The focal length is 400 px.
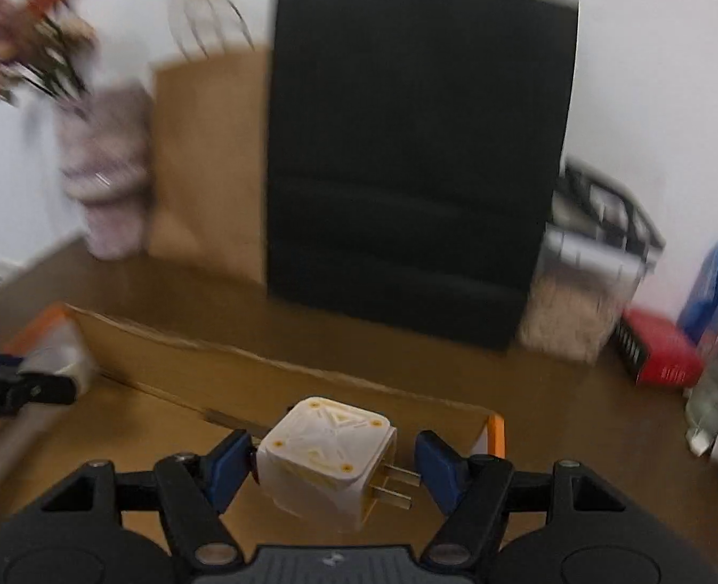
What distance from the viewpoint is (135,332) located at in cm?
25.1

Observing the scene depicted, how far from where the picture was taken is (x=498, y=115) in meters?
0.267

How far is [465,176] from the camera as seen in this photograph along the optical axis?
299 mm

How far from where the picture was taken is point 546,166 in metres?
0.272

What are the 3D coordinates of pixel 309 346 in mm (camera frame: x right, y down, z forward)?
(-45, 49, 354)

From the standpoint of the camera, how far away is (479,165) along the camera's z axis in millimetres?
291

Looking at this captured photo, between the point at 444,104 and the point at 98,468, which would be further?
the point at 444,104

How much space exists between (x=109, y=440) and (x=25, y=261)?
874 mm

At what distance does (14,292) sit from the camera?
406mm

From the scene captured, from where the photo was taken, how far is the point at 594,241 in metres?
0.290

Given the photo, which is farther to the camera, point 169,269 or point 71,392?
point 169,269

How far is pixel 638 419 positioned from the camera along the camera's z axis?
0.290 m

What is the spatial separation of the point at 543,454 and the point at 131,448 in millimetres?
307

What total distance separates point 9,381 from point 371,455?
0.165 meters

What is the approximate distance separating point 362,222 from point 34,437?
334 millimetres

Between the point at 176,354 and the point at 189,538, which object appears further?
the point at 176,354

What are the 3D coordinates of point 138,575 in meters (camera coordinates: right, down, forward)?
(-0.032, 0.040, 0.040)
